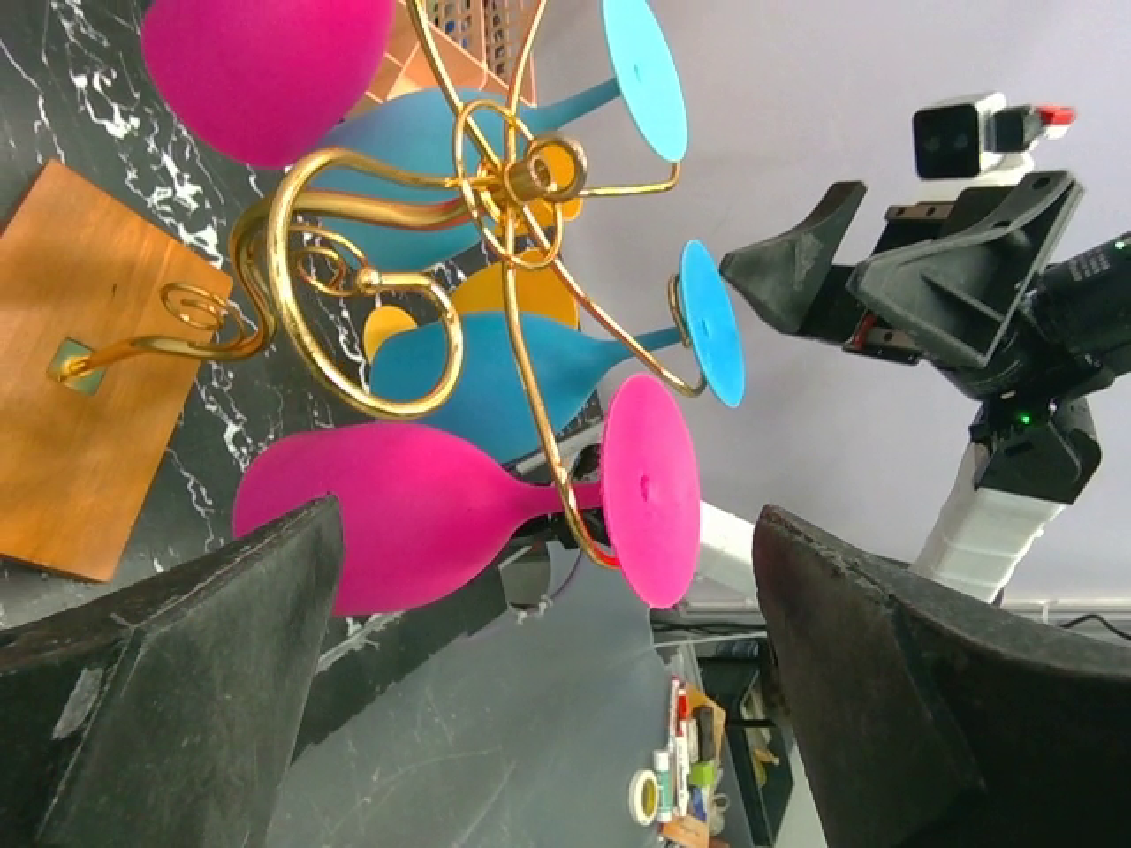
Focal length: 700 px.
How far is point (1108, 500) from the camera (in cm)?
68.5
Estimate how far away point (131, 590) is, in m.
0.094
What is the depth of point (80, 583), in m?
0.380
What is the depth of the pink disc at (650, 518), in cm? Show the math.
Physical size: about 7.4 cm
Endpoints: (650, 375), (650, 605)
Apparent size = 605 - 375 = 230 px
Depth = focal length * physical size / apparent size = 700 * 7.4 / 230 = 22.5 cm
